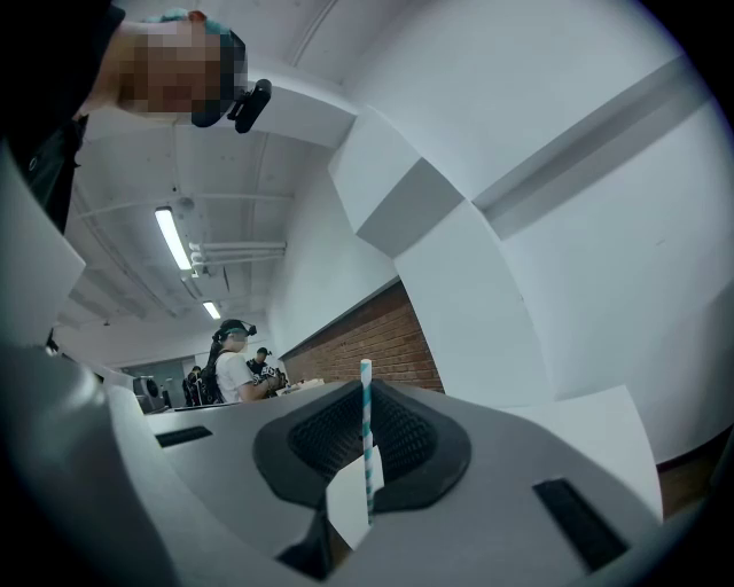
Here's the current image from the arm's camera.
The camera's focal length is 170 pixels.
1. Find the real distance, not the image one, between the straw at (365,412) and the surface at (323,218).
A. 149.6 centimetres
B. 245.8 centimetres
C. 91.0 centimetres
A
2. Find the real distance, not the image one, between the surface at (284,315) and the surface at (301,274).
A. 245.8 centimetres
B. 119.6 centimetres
B
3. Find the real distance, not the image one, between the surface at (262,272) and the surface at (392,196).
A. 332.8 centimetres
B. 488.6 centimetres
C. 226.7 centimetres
A
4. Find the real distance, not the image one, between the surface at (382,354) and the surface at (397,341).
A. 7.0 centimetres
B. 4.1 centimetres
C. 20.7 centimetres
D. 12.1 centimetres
C
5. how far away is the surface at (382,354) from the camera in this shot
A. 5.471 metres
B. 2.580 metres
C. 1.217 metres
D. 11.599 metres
C
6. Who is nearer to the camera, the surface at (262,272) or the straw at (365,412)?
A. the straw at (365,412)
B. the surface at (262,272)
A
